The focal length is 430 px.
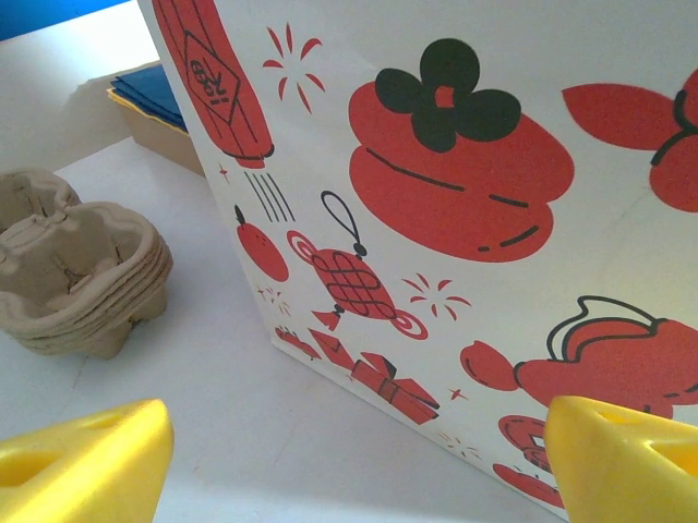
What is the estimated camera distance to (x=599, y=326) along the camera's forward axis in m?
0.118

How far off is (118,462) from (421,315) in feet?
0.379

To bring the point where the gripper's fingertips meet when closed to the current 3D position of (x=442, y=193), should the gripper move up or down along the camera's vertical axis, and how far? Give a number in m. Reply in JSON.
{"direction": "up", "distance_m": 0.054}

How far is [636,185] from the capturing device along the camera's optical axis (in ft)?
0.290

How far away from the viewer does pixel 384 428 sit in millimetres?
247

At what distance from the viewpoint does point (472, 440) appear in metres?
0.207

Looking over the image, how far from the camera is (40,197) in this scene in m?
0.355

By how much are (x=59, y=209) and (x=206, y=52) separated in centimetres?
24.6

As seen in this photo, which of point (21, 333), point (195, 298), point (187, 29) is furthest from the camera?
point (195, 298)

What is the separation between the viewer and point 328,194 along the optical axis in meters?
0.154

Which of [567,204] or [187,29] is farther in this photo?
[187,29]

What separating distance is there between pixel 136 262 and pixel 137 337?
0.073m

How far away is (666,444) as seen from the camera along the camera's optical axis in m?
0.069

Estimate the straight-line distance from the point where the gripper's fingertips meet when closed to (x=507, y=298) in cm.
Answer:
6.6

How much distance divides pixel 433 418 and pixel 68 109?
539mm

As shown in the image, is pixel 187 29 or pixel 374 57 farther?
pixel 187 29

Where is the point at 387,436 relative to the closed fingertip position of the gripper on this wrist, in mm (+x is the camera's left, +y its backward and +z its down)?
(-20, -150, 65)

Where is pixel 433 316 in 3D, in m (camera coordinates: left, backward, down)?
(-0.032, -0.162, 0.021)

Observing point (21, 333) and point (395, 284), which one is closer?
point (395, 284)

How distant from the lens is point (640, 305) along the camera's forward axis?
0.106 metres

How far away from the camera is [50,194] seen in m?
0.343

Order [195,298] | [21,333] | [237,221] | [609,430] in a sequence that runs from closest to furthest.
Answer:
[609,430] → [237,221] → [21,333] → [195,298]

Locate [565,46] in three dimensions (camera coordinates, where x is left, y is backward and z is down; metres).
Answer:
(-0.041, -0.081, -0.041)

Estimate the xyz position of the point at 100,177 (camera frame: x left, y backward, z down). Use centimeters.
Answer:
(27.8, -47.5, -9.4)

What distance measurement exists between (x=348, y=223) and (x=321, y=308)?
70 mm

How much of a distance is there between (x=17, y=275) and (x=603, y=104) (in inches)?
13.55

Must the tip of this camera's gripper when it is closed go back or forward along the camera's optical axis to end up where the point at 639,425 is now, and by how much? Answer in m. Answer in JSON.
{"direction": "back", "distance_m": 0.019}
